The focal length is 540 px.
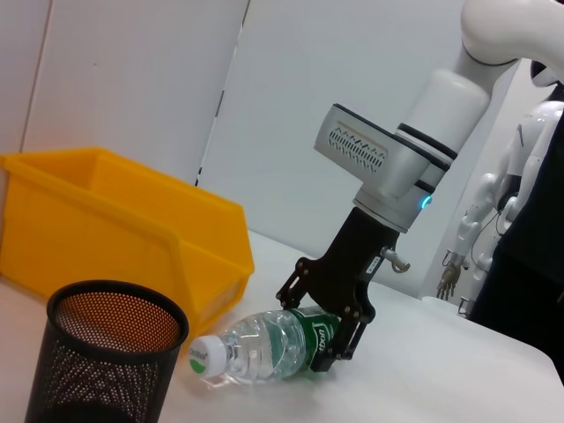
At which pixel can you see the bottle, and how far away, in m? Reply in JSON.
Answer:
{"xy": [263, 345], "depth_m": 0.445}

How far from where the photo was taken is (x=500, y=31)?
429 mm

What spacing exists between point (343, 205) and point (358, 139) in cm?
40.0

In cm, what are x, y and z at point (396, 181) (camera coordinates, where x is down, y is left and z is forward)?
(-2.7, -9.9, 44.1)

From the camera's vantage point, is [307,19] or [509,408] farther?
[307,19]

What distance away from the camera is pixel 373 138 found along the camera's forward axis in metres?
0.446

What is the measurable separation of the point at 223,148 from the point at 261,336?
486mm

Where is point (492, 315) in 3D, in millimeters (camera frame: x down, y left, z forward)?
(199, -421, 1056)

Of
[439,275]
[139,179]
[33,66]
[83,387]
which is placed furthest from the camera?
[439,275]

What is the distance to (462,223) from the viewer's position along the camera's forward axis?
7.590ft

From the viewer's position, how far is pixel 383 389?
542mm

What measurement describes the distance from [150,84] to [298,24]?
27.2 cm

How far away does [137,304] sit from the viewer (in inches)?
14.20

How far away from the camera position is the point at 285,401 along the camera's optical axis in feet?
1.541

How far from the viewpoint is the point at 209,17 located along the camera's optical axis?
28.32 inches

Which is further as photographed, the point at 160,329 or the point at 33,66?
the point at 33,66

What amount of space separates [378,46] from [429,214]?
0.261m

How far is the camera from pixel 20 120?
1.575 ft
